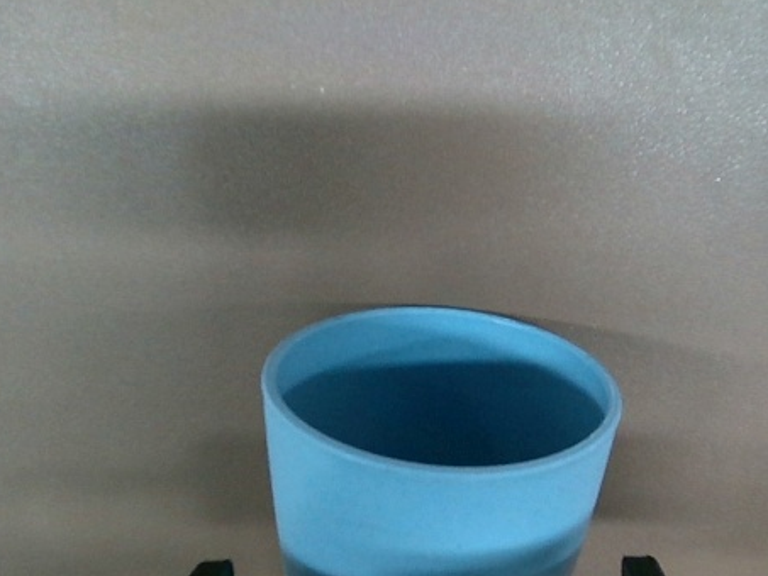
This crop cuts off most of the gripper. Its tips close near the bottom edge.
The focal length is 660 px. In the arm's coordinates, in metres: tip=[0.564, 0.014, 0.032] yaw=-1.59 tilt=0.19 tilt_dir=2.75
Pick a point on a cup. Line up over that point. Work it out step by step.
Cup: pixel (441, 434)
Spot straight below the gripper: (430, 573)
Gap right in the image ≈ 0.001 m
Gap up in the image ≈ 0.023 m
Image right, in the arm's axes = (cos(yaw), sin(yaw)) = (cos(-1.59), sin(-1.59)) = (-0.019, -1.000)
Image up, in the arm's axes = (-sin(yaw), cos(yaw)) = (1.000, -0.019)
Move = gap right × image right + gap up × image up = 0.001 × (-0.019, -1.000) + 0.023 × (1.000, -0.019) = (0.023, -0.001) m
New position = tip + move = (0.564, 0.014) + (0.023, -0.001) = (0.587, 0.013) m
Length of the move = √(0.023² + (-0.001)²) = 0.023 m
Lined up before moving (within 0.02 m)? 0.023 ≥ 0.02, so no
